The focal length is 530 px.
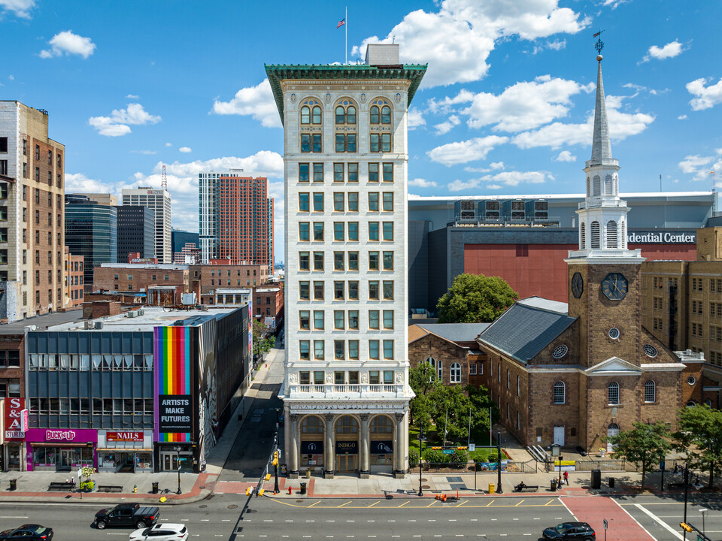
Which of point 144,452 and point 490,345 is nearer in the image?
point 144,452

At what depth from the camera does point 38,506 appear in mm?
42601

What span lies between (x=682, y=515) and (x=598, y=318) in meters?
20.0

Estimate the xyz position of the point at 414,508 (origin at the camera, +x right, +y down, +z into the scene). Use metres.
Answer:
(4.34, 19.57, 43.42)

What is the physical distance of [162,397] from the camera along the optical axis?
49.4m

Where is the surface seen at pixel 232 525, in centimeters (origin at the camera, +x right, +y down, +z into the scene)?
(-976, 1940, 3975)

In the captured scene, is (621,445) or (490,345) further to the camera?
(490,345)

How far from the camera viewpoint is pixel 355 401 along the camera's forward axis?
49068 mm

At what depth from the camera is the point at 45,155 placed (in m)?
77.7

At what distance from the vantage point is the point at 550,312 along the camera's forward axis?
66.5 m

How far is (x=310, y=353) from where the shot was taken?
5011cm

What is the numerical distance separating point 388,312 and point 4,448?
3895cm

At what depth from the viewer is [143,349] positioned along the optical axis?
49.4 metres

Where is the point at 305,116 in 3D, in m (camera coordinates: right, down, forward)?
(-5.42, -15.04, 51.34)

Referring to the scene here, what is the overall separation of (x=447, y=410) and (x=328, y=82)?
35.6 metres

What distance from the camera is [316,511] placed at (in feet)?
140

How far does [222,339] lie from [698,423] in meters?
48.8

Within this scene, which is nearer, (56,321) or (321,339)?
(321,339)

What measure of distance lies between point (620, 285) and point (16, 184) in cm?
7667

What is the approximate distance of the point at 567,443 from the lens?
5770cm

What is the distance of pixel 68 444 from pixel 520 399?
1855 inches
